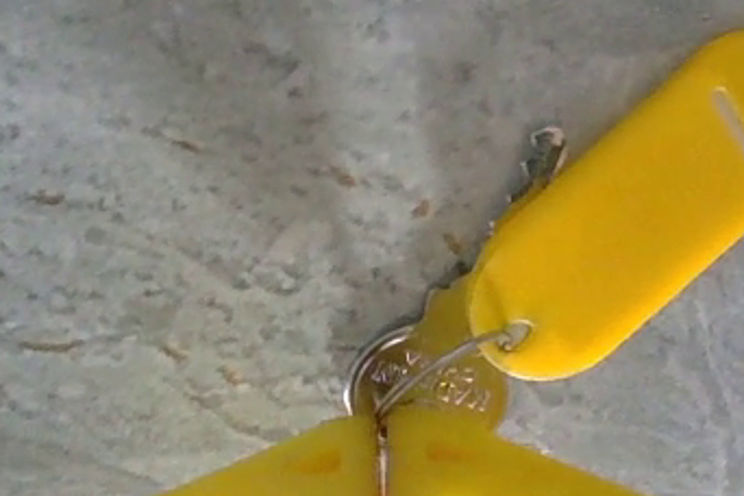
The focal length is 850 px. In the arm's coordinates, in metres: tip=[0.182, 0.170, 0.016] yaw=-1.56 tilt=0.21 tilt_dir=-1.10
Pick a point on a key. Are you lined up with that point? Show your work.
Key: at (427, 377)
Where the gripper would land: (372, 416)
Offset right in the image ≈ 0.006 m
Offset up in the image ≈ 0.006 m
Image right, in the arm's axes = (cos(yaw), sin(yaw)) = (cos(-1.56), sin(-1.56)) = (0.011, -1.000)
Image up, in the arm's axes = (-sin(yaw), cos(yaw)) = (1.000, 0.011)
Move = offset right × image right + offset up × image up = 0.006 × (0.011, -1.000) + 0.006 × (1.000, 0.011) = (0.006, -0.006) m
Goal = tip + move = (0.182, 0.170) + (0.006, -0.006) = (0.188, 0.164) m
Distance to move = √(0.006² + (-0.006)²) = 0.008 m
Lined up (within 0.02 m)? 0.008 < 0.02, so yes
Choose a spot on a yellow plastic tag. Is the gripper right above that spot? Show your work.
Yellow plastic tag: at (655, 199)
Where the gripper would land: (372, 416)
Offset right in the image ≈ 0.030 m
Offset up in the image ≈ 0.027 m
Image right, in the arm's axes = (cos(yaw), sin(yaw)) = (cos(-1.56), sin(-1.56)) = (0.011, -1.000)
Image up, in the arm's axes = (-sin(yaw), cos(yaw)) = (1.000, 0.011)
Move = offset right × image right + offset up × image up = 0.030 × (0.011, -1.000) + 0.027 × (1.000, 0.011) = (0.027, -0.030) m
Goal = tip + move = (0.182, 0.170) + (0.027, -0.030) = (0.209, 0.140) m
Distance to move = √(0.027² + (-0.030)²) = 0.040 m
Lined up (within 0.02 m)? 0.040 ≥ 0.02, so no
